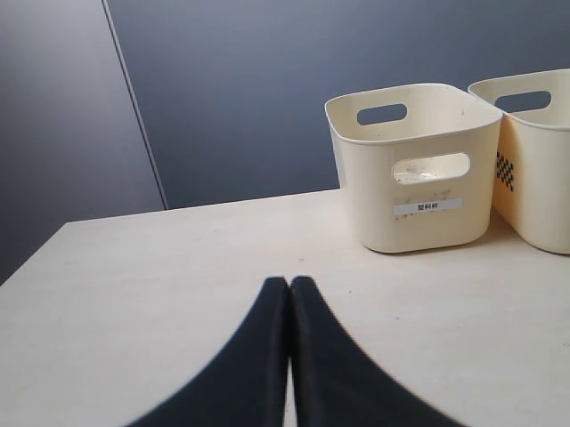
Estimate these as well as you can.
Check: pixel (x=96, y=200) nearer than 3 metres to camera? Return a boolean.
true
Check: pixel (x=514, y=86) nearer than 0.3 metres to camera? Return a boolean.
false
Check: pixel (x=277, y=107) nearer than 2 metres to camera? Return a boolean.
true
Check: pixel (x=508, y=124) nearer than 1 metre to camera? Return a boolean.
true
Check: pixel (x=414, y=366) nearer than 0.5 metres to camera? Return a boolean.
true
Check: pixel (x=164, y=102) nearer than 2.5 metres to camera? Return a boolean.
true
